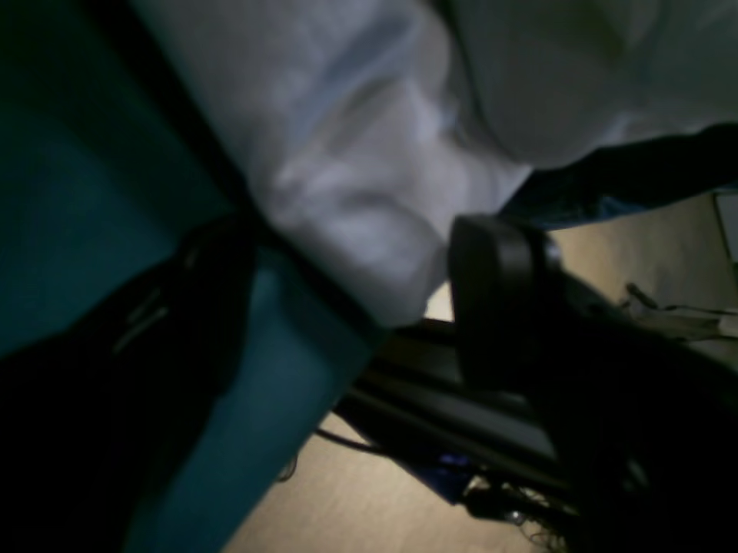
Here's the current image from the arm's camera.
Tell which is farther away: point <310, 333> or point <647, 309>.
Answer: Point <647, 309>
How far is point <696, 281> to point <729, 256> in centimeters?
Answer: Around 51 cm
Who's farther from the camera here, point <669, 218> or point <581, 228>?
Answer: Point <669, 218>
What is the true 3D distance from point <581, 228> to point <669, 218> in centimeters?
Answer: Around 77 cm
